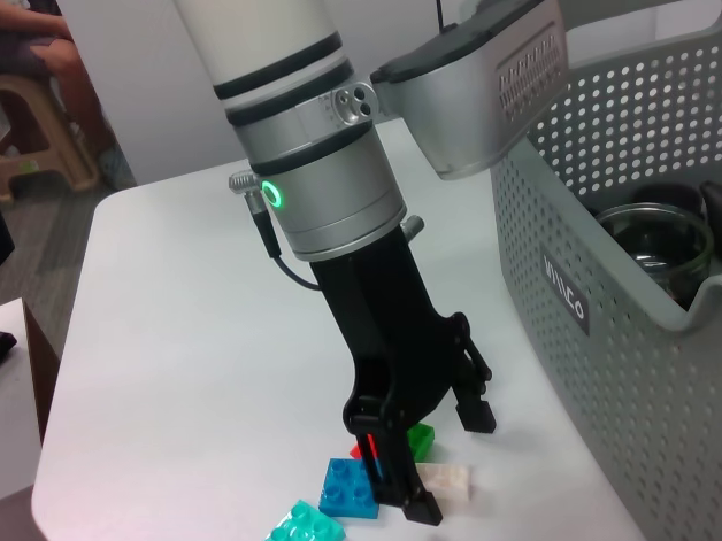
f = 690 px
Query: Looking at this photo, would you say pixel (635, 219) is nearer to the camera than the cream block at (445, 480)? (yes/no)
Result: no
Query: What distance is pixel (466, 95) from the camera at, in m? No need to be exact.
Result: 0.25 m
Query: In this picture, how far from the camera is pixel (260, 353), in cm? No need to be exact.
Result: 49 cm
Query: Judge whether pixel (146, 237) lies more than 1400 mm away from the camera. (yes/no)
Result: no
